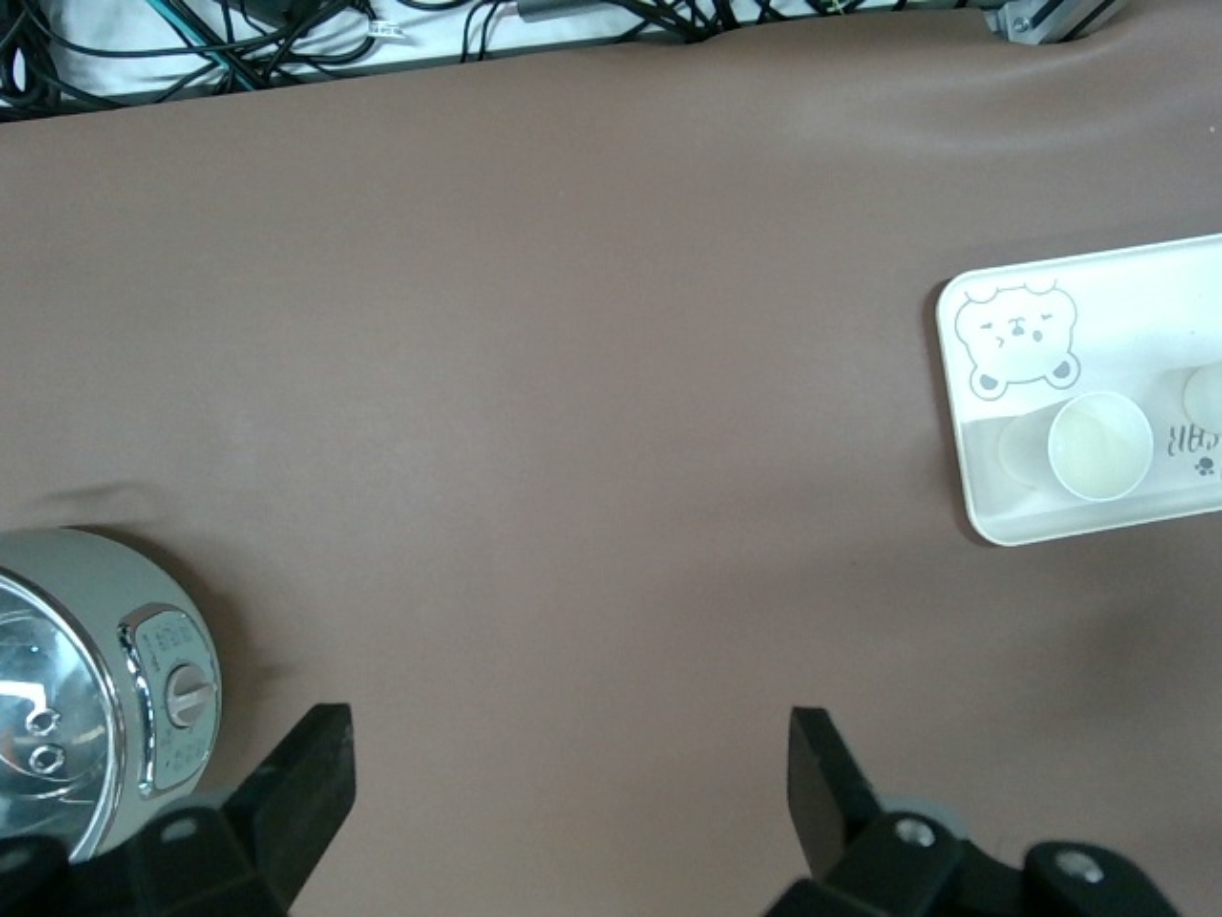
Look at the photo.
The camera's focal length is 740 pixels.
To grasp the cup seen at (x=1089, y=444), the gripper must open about 2.7 inches.
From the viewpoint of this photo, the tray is 23.6 inches away.
